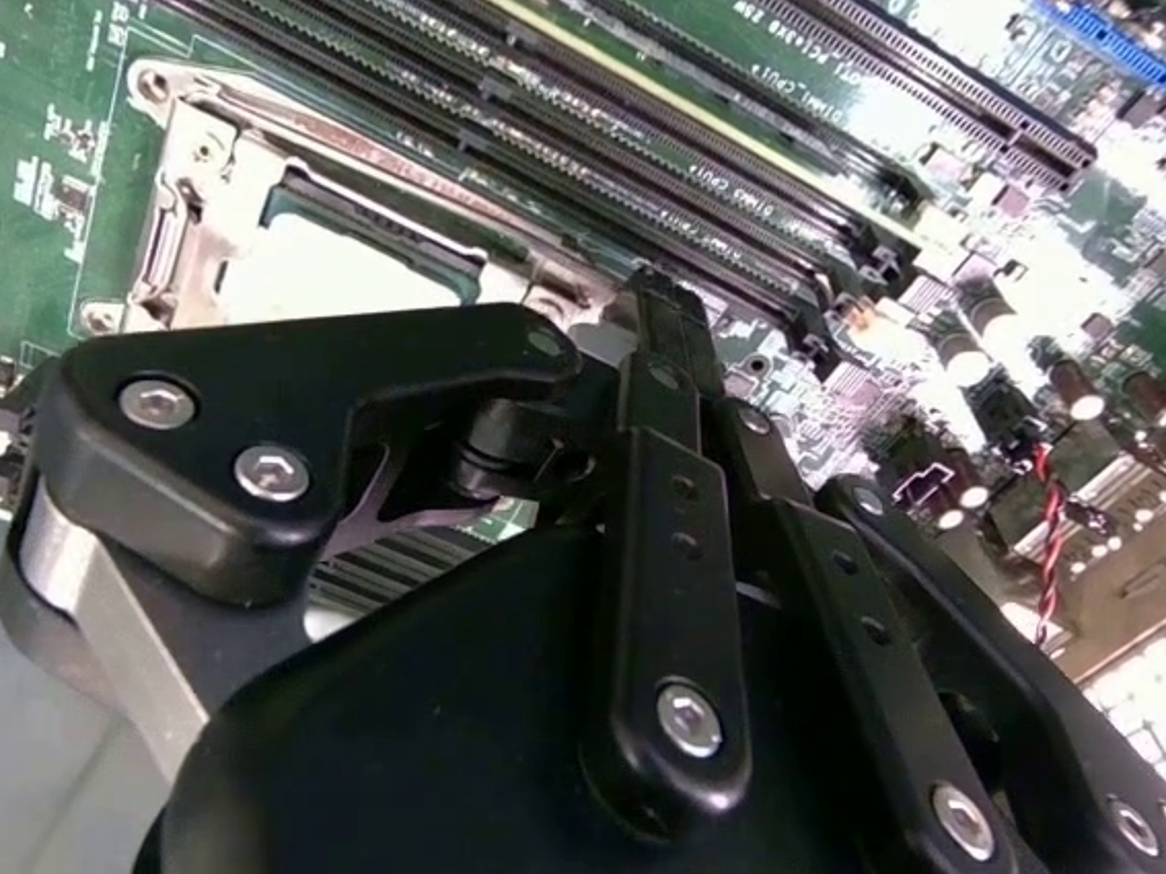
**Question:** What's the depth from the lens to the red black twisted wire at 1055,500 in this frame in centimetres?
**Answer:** Estimated at 15.1 centimetres.

